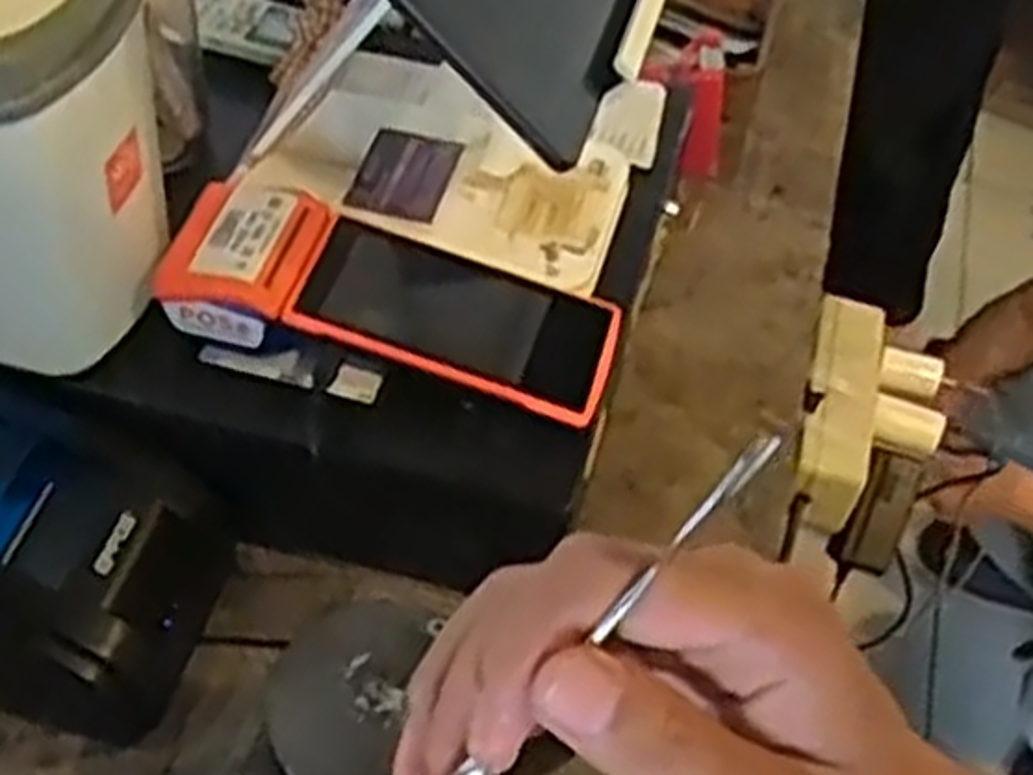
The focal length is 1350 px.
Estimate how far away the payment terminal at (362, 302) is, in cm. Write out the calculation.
Edges: (170, 243), (614, 363)
Actual size ≈ 22.7 cm
Apparent size = √((614 - 170)² + (363 - 243)²) = 460 px
Distance from the camera = focal length · actual size / apparent size = 1350 · 22.7 / 460 = 66.6 cm
